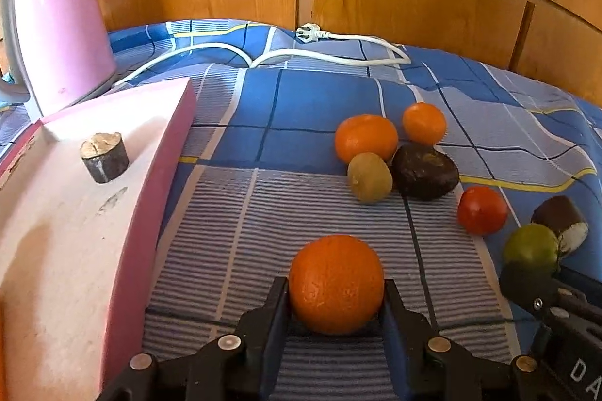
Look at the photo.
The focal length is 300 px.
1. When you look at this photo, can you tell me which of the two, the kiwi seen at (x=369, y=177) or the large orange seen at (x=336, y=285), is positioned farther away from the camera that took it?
The kiwi
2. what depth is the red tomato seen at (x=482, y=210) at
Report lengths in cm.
15 cm
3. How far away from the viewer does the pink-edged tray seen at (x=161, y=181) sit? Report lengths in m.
0.15 m
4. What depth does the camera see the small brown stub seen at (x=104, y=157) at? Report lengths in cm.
15 cm
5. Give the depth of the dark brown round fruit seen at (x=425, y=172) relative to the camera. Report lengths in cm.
17 cm
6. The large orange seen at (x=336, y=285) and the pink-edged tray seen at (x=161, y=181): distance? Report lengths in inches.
5 in
